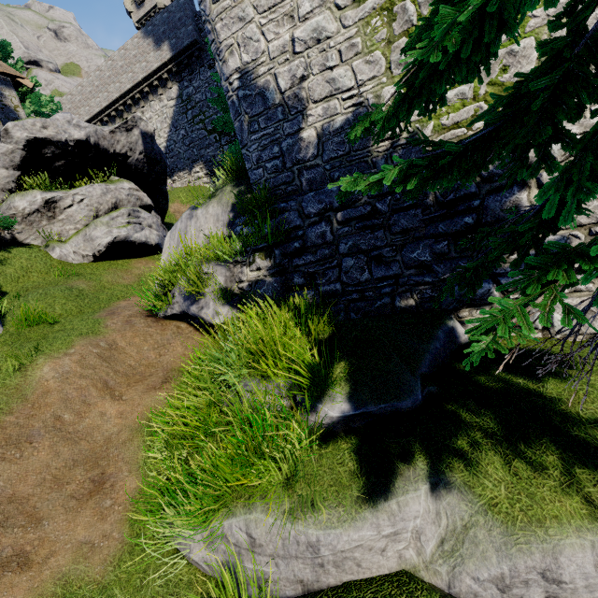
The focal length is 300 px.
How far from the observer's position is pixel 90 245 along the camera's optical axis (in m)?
10.6

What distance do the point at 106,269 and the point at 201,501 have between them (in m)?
9.67

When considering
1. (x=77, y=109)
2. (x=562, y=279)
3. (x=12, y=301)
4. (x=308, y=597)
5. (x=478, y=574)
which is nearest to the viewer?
(x=562, y=279)

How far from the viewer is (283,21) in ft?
18.1

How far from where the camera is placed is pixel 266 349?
4.01 meters

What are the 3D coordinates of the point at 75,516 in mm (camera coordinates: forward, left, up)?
(3748, 2805, -2723)

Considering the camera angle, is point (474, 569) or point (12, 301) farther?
point (12, 301)

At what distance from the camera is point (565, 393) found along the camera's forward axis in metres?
3.48

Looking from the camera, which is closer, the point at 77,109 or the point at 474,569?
the point at 474,569

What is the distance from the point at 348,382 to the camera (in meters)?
3.95

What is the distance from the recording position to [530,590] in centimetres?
260

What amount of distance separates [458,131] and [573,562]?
563 cm

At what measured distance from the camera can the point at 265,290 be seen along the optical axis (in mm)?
6098

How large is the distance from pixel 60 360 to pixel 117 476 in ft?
8.54

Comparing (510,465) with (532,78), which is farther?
(510,465)

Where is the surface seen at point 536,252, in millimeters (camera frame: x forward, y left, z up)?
(4629, -3681, 716)

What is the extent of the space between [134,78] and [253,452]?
27899 millimetres

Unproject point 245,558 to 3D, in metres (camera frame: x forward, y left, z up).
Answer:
(3.17, 0.57, -2.75)

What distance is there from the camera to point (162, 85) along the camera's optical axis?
21438mm

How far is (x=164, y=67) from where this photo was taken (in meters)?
20.5

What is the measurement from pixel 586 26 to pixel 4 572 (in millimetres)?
7198

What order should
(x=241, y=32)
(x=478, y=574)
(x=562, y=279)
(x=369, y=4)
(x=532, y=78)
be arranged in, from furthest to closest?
(x=241, y=32) > (x=369, y=4) > (x=478, y=574) > (x=532, y=78) > (x=562, y=279)

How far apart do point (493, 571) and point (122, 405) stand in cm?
554
